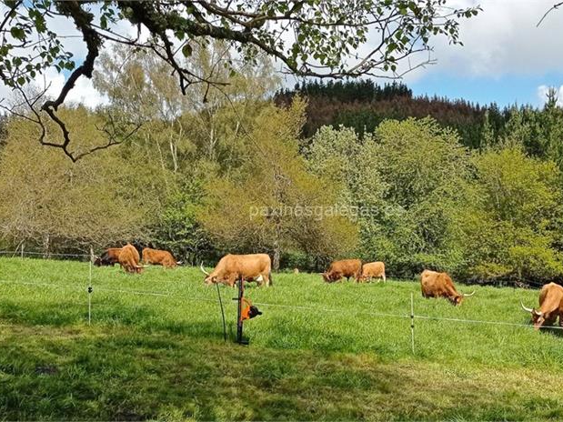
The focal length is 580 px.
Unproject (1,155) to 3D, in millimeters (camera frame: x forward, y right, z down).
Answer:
(32129, -14898, -2990)

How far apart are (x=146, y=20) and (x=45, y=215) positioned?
28962 mm

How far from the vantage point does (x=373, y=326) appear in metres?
10.9

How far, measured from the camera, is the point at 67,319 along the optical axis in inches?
418

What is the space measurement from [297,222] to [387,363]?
24022 mm

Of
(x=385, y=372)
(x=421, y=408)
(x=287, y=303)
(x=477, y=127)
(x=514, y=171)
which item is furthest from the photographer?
(x=477, y=127)

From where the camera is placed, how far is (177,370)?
7589mm

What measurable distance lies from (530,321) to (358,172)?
2692 centimetres

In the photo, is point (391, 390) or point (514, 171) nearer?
point (391, 390)

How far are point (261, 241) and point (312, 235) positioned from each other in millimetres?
2913

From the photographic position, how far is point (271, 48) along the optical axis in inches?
177

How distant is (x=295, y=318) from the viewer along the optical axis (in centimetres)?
1110

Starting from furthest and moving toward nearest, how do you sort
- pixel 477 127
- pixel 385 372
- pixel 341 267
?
pixel 477 127, pixel 341 267, pixel 385 372

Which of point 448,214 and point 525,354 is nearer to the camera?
point 525,354

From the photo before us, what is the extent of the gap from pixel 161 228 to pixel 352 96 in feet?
157

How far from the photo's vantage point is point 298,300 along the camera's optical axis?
14049mm

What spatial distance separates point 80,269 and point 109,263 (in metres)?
6.20

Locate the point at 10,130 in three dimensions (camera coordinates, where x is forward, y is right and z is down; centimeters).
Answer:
(3240, -1455, -434)

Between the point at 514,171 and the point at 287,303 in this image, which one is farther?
the point at 514,171

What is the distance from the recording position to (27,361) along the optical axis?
7.46m

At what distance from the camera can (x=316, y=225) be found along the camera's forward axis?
107ft

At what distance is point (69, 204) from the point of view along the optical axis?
31278 mm

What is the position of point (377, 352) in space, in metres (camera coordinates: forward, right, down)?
(9.17, 1.54, 2.27)
